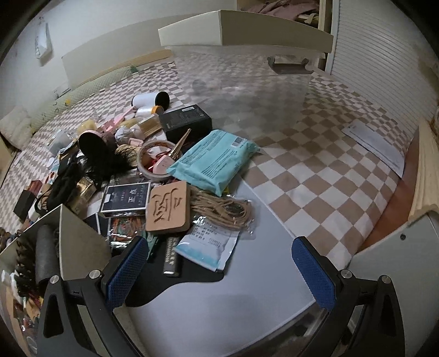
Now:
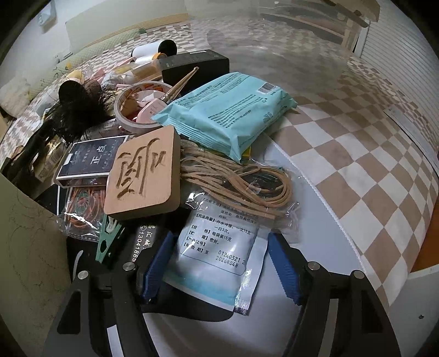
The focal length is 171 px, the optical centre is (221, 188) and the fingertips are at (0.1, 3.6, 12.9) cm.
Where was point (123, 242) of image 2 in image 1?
[158, 247]
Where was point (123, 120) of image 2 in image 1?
[145, 172]
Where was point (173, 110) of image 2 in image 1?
[179, 166]
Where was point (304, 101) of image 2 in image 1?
[268, 142]
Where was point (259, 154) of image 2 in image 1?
[234, 188]
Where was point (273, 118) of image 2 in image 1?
[242, 164]
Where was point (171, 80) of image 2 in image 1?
[172, 138]
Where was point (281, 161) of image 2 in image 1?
[246, 193]
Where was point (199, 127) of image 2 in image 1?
[197, 178]
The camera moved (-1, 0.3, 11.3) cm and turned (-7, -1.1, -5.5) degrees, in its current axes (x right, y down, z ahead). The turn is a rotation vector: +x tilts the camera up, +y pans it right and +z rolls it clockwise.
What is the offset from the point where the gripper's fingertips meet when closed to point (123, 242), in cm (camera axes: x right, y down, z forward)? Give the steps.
Same point in image 1: (158, 247)
Lens distortion: too large to triangulate
Depth ≈ 11.7 cm
Right of the camera ≈ -7.9 cm
Down from the camera ≈ 4.4 cm
Offset = (right, down, depth) - fingertips = (-7.9, 4.4, 11.7) - (0.1, 3.6, 12.9) = (-8.0, 0.8, -1.2) cm
Would closing now pinch that exact spot? no
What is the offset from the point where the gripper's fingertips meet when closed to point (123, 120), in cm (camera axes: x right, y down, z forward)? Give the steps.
Same point in image 1: (145, 172)
Lens distortion: too large to triangulate
Depth ≈ 15.9 cm
Right of the camera ≈ -11.1 cm
Down from the camera ≈ -7.7 cm
Offset = (right, down, depth) - fingertips = (-11.1, -7.7, 15.9) - (0.1, 3.6, 12.9) = (-11.2, -11.3, 3.0) cm
Would closing now pinch that exact spot? no
